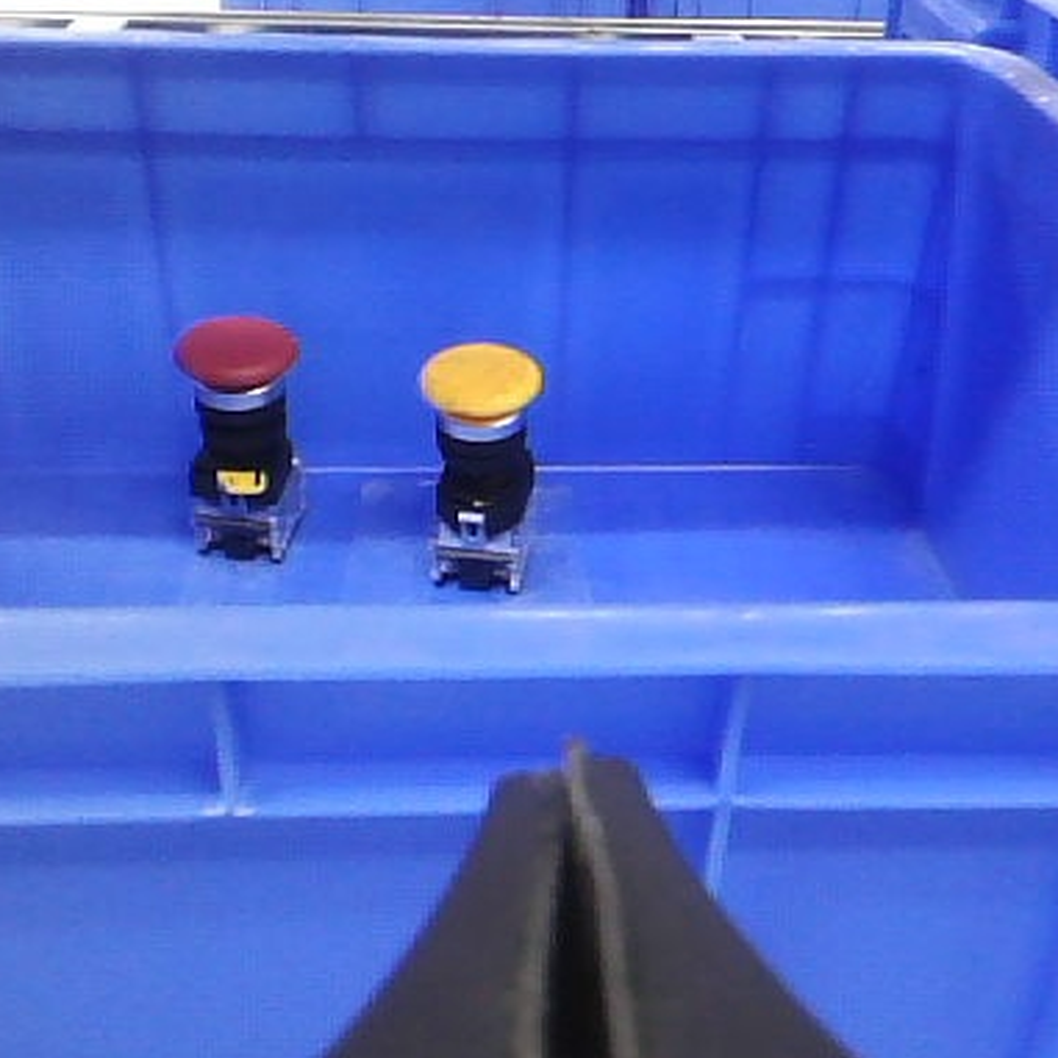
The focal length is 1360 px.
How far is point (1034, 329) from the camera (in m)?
0.390
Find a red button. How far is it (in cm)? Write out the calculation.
Position in the image: (237, 354)
Edges: (173, 354), (298, 354)
Apparent span = 298 - 173 = 125 px
Actual span ≈ 3.8 cm
Depth = focal length * actual span / apparent span = 1360 * 3.8 / 125 = 41.3 cm
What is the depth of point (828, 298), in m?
0.472
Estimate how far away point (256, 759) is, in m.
0.183
